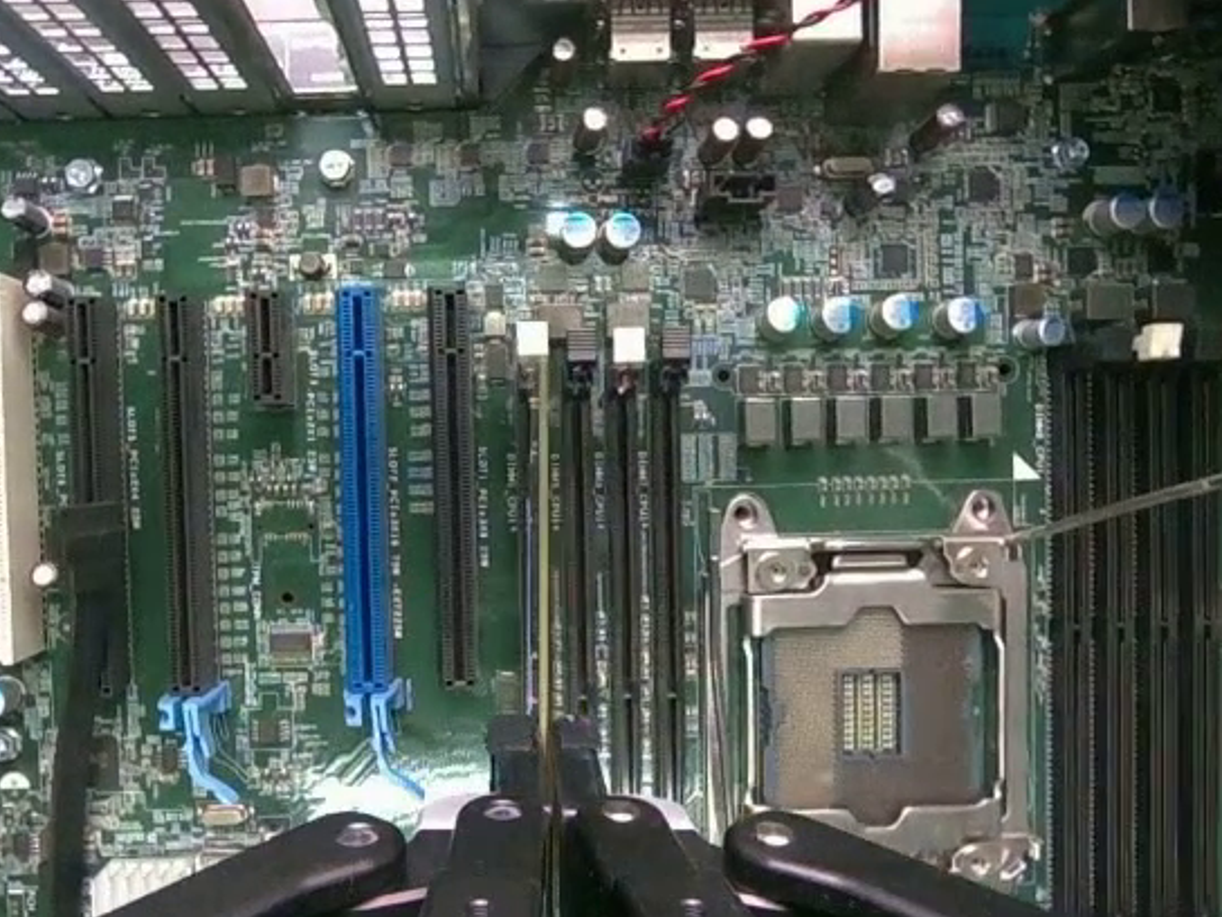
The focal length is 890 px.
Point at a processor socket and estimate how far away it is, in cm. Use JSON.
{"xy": [877, 700], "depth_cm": 20.6}
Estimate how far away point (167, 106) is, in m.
0.198
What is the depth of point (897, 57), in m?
0.175
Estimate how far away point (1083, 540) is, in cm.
20.4
